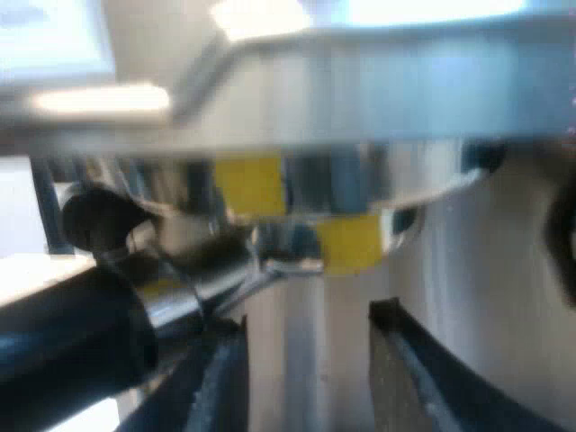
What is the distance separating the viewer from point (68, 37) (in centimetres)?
8.2

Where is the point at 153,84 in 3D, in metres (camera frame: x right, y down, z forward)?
(-0.022, -0.021, 0.084)

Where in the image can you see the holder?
(180, 310)

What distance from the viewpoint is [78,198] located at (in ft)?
0.687

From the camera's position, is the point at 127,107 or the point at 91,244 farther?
the point at 91,244

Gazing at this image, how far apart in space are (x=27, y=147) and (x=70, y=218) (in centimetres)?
12.7

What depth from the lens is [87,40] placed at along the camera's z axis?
0.082 m

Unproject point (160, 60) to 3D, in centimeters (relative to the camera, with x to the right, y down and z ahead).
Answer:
(-2.0, -2.5, 8.2)

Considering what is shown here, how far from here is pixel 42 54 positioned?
3.26 inches

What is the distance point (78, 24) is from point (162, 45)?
0.012 m

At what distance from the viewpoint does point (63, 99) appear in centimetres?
8.6

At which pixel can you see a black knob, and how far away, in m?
[90,216], 0.208 m

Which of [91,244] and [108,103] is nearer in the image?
[108,103]

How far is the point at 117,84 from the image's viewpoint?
8.4cm

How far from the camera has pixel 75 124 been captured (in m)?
0.088

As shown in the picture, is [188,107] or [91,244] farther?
[91,244]

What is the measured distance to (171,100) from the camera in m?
0.084
